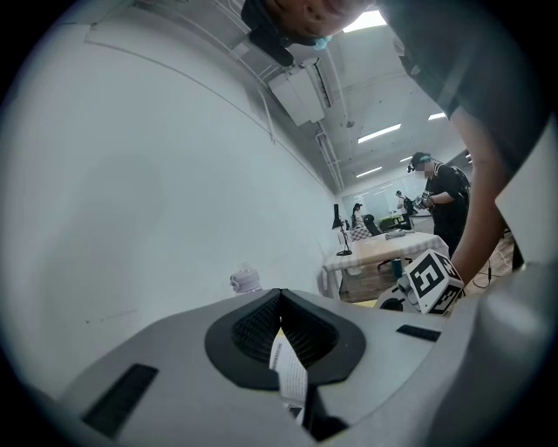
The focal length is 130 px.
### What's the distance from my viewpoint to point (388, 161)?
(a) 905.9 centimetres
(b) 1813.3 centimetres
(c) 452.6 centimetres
c

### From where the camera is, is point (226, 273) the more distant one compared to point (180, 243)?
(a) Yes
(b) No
a

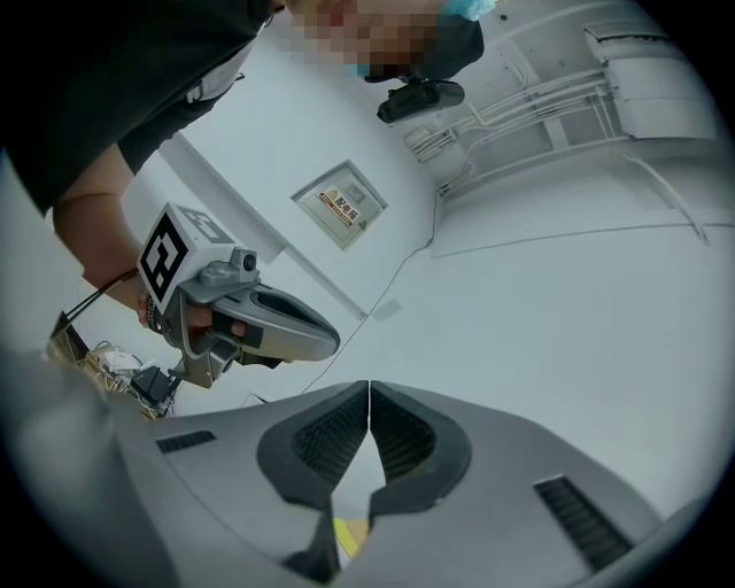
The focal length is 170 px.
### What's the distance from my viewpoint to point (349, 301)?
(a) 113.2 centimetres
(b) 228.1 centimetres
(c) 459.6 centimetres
a

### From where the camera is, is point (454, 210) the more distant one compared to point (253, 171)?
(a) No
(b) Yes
b

